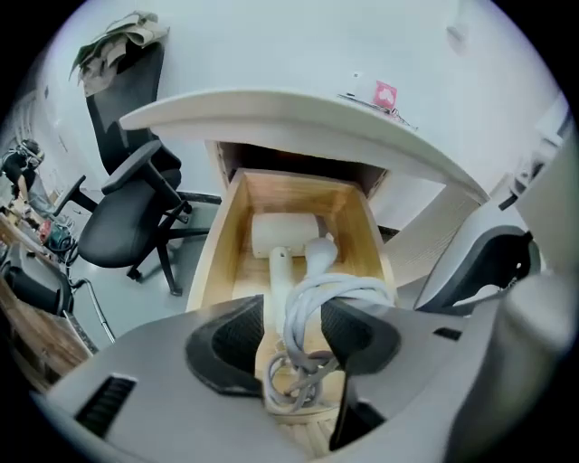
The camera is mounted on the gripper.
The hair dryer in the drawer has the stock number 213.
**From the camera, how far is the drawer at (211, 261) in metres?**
Roughly 0.128 metres from the viewpoint.

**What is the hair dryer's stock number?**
The hair dryer's stock number is 213.

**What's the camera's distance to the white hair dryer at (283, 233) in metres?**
0.196 metres, roughly.

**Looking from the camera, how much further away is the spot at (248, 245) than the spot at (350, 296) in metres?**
Estimated 0.155 metres.

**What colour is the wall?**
The wall is white.

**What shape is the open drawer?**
Rectangular, like an open box

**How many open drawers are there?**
There is one open drawer.

